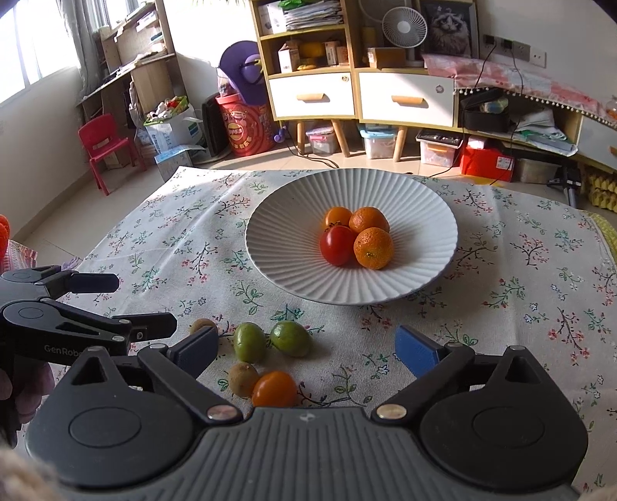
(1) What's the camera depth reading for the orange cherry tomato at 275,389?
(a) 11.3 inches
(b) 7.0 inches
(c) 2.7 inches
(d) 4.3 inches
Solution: (b)
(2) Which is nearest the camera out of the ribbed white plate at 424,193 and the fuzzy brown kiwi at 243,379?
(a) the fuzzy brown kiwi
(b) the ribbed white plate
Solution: (a)
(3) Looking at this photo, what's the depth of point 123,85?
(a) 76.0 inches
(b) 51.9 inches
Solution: (b)
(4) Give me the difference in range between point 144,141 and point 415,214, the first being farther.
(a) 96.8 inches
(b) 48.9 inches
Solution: (b)
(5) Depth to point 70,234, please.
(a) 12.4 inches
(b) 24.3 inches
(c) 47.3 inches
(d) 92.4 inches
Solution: (c)
